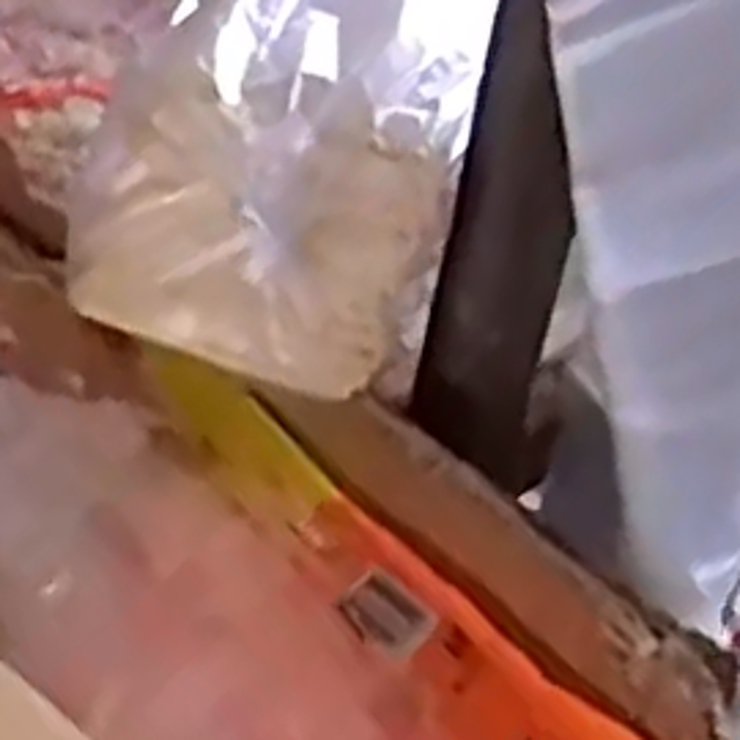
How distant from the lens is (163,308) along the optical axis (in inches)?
25.28

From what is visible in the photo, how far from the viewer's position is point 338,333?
0.628 m

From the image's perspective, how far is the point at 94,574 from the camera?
0.632 metres

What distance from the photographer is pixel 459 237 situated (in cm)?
65.1

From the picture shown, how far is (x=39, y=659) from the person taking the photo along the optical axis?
0.627 meters

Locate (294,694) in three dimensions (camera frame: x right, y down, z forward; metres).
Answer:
(-0.028, 0.119, 0.612)

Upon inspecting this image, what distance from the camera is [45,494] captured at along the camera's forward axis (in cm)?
65.4

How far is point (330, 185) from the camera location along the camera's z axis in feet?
1.994

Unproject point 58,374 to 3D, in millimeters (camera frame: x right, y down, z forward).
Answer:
(-142, 2, 747)

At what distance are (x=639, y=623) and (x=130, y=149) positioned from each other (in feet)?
0.844

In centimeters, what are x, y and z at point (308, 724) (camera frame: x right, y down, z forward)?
(-2.3, 12.9, 60.5)

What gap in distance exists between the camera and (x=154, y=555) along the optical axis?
656 mm

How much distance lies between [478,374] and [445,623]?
103 mm

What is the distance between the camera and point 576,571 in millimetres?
594
